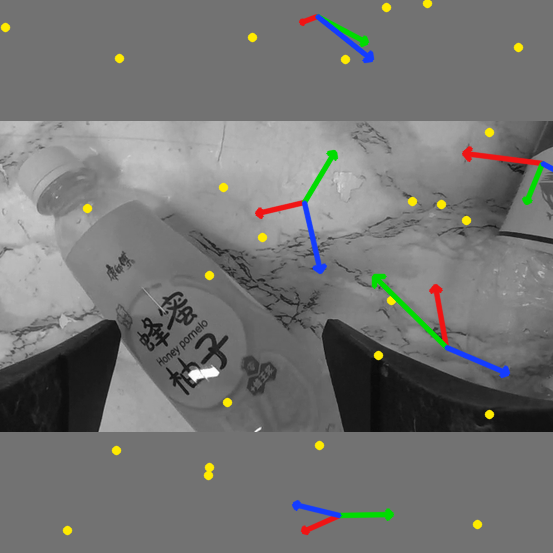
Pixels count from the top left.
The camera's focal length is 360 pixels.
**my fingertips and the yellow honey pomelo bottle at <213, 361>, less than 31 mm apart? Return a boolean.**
True

